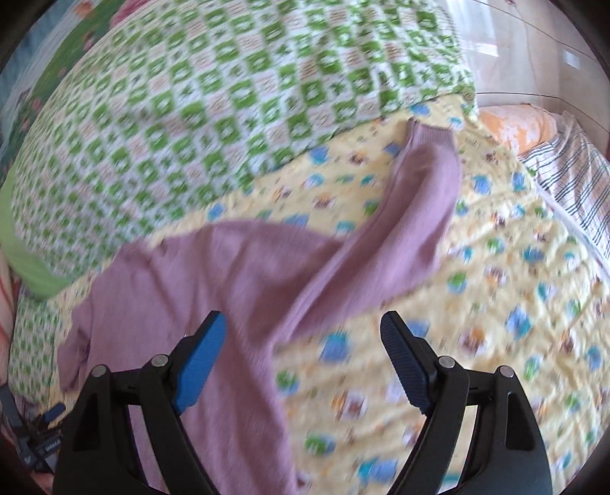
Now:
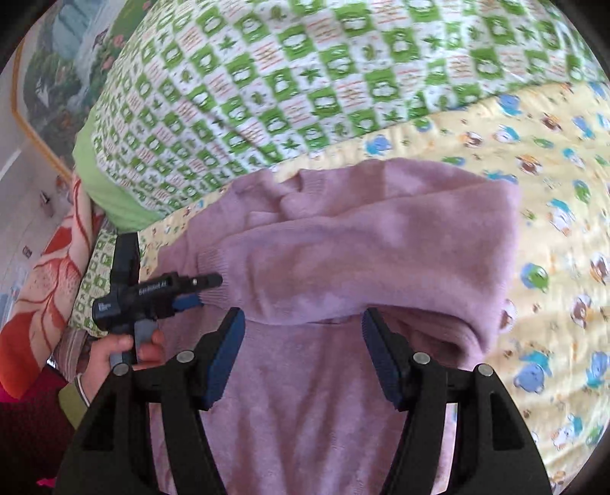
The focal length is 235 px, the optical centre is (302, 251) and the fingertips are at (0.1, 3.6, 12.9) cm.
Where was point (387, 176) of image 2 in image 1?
[215, 236]
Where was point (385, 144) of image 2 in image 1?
[221, 209]
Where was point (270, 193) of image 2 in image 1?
[145, 257]
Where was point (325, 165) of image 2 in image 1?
[181, 231]
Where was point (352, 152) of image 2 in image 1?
[199, 219]
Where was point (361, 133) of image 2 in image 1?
[206, 202]
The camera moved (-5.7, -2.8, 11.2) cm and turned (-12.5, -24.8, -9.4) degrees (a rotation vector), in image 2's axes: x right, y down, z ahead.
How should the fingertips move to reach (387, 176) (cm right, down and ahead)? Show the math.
In image 1: (215, 236)
Lens distortion: too large to triangulate
Depth: about 21.5 cm
Right of the camera: about 8.4 cm
Down from the camera: about -7.5 cm
From the fingertips = (right, down, depth) - fingertips = (8.4, -7.5, 21.5) - (0.1, 3.6, 12.9) = (8.3, -11.1, 8.6) cm
Between the fingers? no
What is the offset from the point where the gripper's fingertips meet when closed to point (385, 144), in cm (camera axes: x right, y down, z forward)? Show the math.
In image 1: (221, 209)
Lens distortion: too large to triangulate
Depth: about 26.2 cm
Right of the camera: about 10.5 cm
Down from the camera: about -13.6 cm
From the fingertips = (right, down, depth) - fingertips = (10.5, -13.6, 26.2) - (0.1, 3.6, 12.9) = (10.4, -17.2, 13.3) cm
Between the fingers? no
